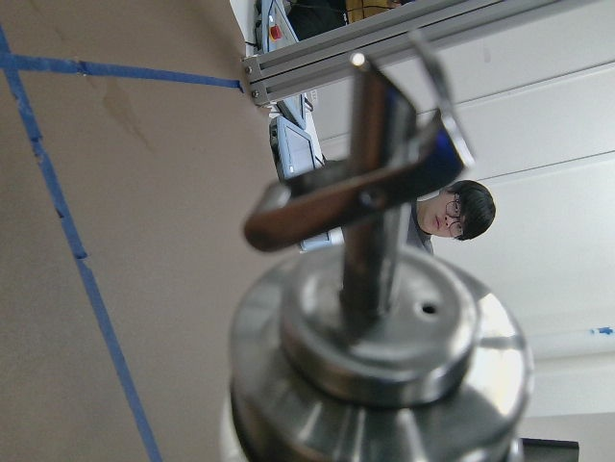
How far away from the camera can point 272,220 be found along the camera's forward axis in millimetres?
122

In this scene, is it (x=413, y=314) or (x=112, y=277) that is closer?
(x=413, y=314)

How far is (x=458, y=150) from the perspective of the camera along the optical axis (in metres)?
0.105

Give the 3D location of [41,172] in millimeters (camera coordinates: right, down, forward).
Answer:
(-167, -36, 278)

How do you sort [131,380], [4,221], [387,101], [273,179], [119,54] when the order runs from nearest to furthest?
[387,101]
[4,221]
[131,380]
[119,54]
[273,179]

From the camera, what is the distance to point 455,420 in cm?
11.0

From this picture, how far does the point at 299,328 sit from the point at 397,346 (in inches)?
1.06

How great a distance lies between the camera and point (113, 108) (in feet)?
1.159

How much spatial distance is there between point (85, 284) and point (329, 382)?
0.773ft

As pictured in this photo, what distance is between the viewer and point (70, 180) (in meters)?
0.299

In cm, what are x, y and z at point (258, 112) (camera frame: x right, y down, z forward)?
(-7.2, -16.8, 63.5)

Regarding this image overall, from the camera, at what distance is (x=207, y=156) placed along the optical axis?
480mm

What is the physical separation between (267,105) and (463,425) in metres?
0.569

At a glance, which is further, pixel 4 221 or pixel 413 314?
pixel 4 221

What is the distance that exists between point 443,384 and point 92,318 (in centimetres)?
25.5

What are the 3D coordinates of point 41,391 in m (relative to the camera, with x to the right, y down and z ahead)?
(-0.151, 0.091, 0.250)

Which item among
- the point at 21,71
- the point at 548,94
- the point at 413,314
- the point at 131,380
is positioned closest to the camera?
the point at 413,314

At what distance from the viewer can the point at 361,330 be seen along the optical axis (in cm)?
12.2

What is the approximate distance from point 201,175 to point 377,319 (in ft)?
1.205

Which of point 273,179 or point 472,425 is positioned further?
point 273,179

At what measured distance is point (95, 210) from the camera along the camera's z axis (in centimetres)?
31.5

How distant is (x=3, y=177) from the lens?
0.831 ft

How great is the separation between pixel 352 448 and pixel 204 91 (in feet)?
1.523
